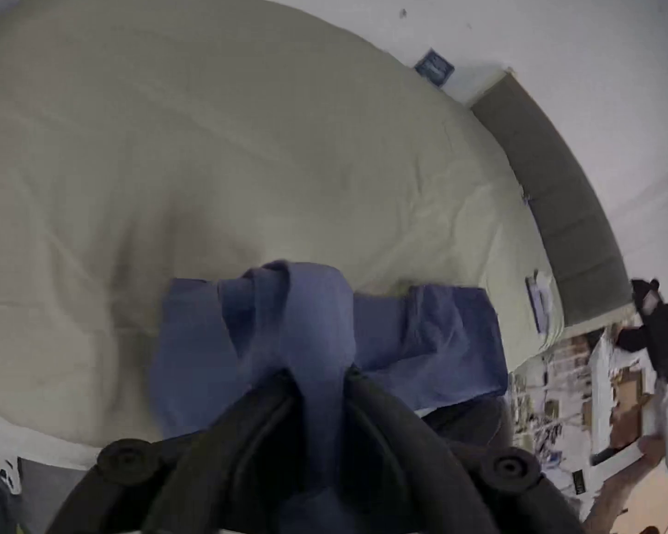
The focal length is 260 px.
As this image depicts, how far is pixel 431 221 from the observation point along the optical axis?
43.7 centimetres

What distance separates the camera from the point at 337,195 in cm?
33.8

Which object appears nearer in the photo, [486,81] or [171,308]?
[171,308]

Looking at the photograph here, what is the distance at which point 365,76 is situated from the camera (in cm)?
54.9

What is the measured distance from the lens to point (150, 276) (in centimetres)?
19.4

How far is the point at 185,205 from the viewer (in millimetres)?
229

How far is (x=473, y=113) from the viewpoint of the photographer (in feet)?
3.360

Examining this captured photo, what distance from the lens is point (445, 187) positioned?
512 millimetres

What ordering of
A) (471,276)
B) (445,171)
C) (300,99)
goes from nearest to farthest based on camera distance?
1. (300,99)
2. (471,276)
3. (445,171)

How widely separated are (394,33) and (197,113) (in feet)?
3.325

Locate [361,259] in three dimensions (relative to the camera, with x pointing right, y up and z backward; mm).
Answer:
(35, 9, -325)

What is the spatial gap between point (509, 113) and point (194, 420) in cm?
138.4

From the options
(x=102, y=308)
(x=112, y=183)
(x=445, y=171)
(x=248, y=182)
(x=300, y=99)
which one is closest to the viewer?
(x=102, y=308)

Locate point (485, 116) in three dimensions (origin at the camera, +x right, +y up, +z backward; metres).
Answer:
(0.728, 0.698, -0.970)

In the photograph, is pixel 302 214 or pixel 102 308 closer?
pixel 102 308

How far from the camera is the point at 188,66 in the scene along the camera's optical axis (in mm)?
277

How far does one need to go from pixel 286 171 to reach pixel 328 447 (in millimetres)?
297

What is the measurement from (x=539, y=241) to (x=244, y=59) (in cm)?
100.5

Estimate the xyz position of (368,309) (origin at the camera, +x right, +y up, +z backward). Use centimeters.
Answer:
(3.8, -4.6, -28.3)

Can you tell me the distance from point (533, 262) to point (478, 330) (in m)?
0.554

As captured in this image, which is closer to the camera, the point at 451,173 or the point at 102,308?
the point at 102,308

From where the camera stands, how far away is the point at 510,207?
691mm

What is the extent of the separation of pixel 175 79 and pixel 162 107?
0.068 m
